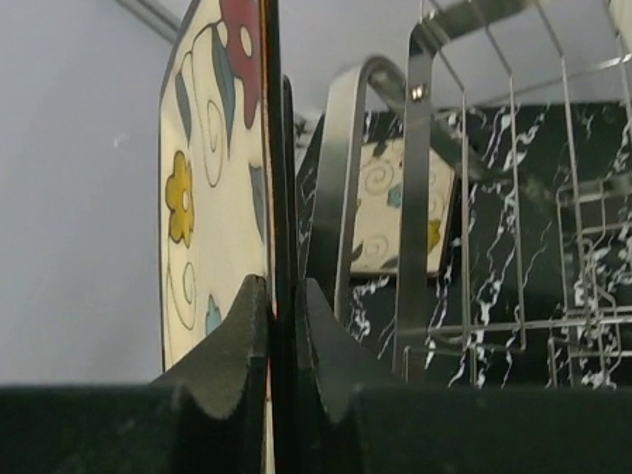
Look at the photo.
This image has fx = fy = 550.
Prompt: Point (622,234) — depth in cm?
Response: It's roughly 58.3 cm from the lens.

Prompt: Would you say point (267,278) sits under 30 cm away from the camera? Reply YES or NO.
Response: YES

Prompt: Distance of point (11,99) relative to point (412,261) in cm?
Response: Best guess: 62.7 cm.

